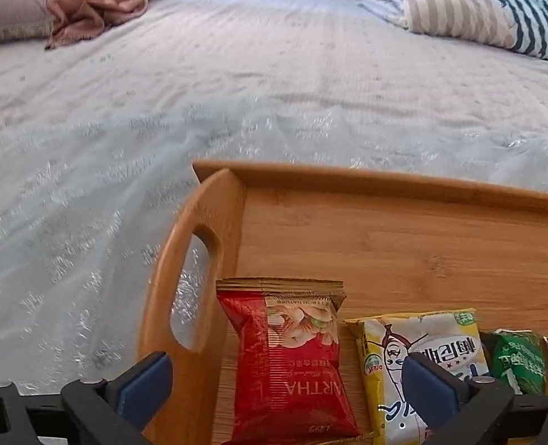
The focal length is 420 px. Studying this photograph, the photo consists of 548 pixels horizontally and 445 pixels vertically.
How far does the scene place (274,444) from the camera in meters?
0.15

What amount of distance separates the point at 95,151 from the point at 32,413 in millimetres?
310

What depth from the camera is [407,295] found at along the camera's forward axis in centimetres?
23.6

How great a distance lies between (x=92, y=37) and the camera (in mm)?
773

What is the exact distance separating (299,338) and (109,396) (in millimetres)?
90

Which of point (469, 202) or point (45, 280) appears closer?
point (45, 280)

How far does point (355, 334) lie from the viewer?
0.21 meters

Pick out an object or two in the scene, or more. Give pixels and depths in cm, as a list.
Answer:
- pink cloth (97, 1): 81.8 cm
- green packet (516, 360): 16.9 cm
- patterned bedspread (41, 172): 32.9 cm
- wooden tray (404, 245): 27.0 cm
- striped pillow (506, 16): 88.0 cm
- red snack bag (289, 368): 16.0 cm

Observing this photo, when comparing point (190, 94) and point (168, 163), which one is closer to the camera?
point (168, 163)

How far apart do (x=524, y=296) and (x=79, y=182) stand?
340 mm

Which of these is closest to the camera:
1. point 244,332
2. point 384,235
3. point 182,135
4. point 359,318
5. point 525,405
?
point 525,405

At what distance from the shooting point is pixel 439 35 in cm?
89.9

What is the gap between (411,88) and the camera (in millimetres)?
543

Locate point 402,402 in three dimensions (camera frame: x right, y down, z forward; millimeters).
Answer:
(57, 79, 168)

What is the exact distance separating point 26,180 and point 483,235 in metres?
0.38

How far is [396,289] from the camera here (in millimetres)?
240

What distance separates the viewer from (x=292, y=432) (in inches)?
5.78

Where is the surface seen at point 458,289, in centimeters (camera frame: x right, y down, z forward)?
(11.5, 4.1, 24.0)
